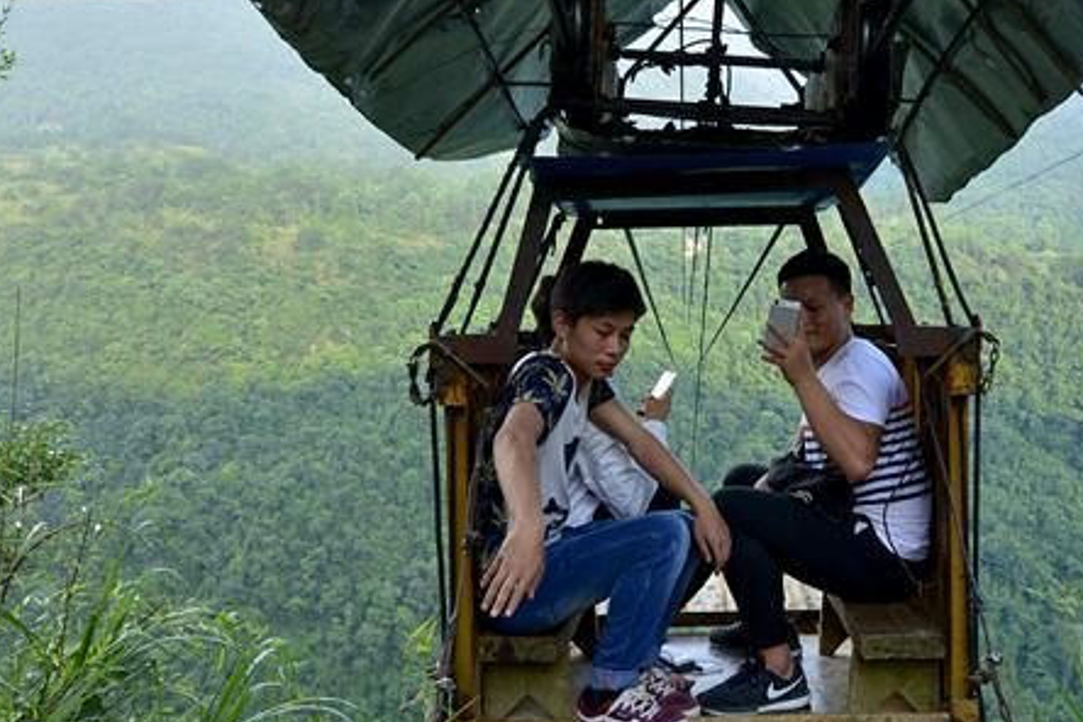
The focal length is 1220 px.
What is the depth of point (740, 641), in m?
4.154
